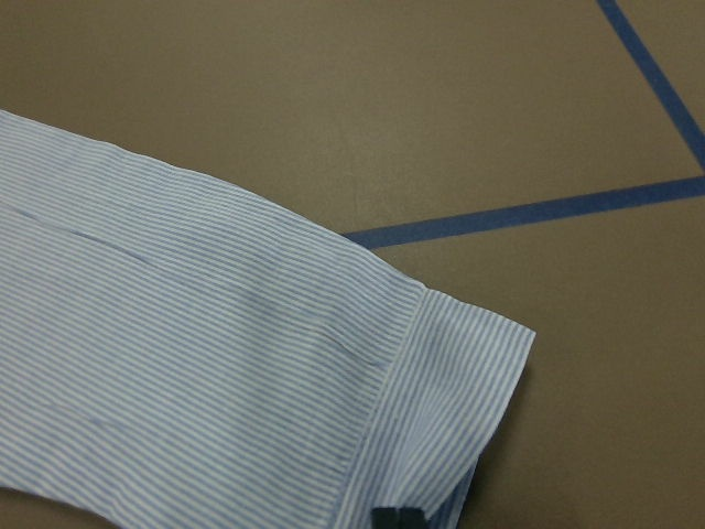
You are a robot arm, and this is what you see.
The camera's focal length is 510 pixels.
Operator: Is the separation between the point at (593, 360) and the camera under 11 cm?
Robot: No
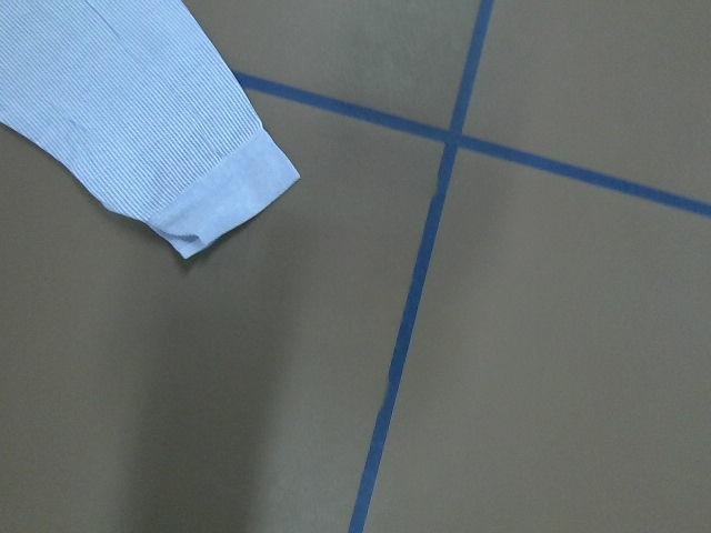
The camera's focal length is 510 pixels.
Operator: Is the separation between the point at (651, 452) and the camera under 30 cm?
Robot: No
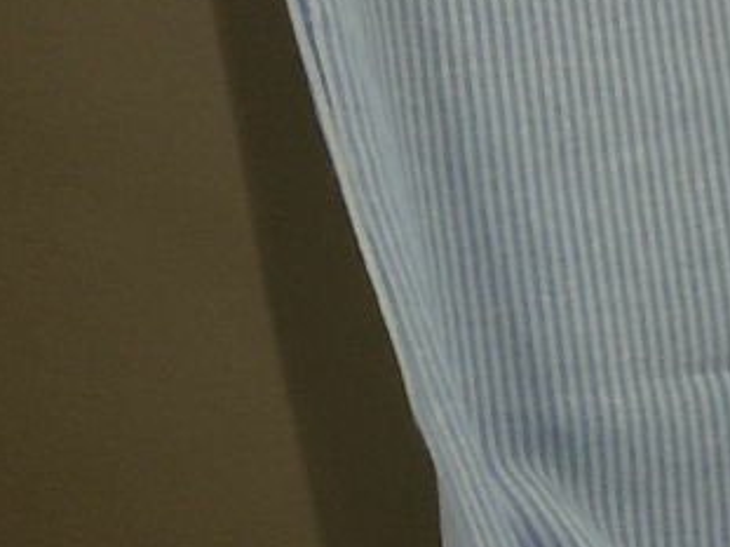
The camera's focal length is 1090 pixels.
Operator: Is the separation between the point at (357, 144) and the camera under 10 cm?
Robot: No
